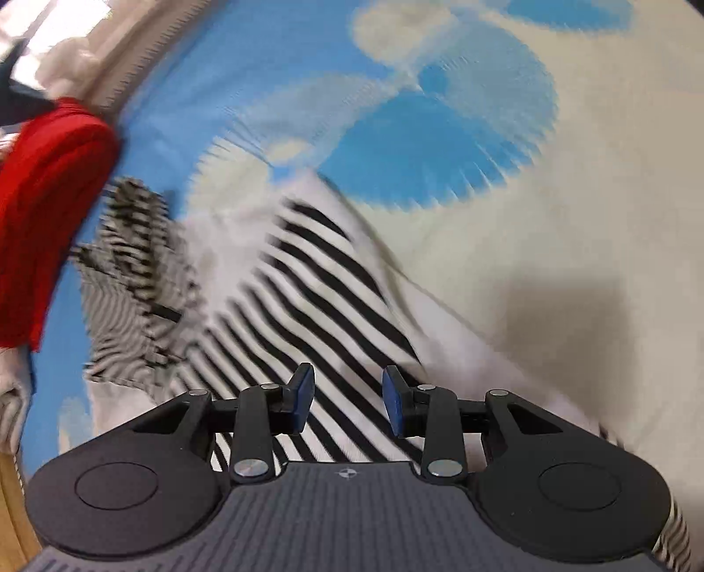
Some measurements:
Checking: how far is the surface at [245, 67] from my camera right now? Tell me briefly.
The surface at [245, 67] is at a depth of 0.406 m.
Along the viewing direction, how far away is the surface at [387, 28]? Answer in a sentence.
From where the picture was taken, the surface at [387, 28] is about 0.307 m away.
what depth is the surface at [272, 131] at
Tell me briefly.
The depth of the surface at [272, 131] is 0.332 m.
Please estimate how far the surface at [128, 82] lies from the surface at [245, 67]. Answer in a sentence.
A straight line from the surface at [128, 82] to the surface at [245, 67] would be 0.606 m long.
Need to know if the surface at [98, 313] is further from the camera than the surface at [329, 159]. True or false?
True.
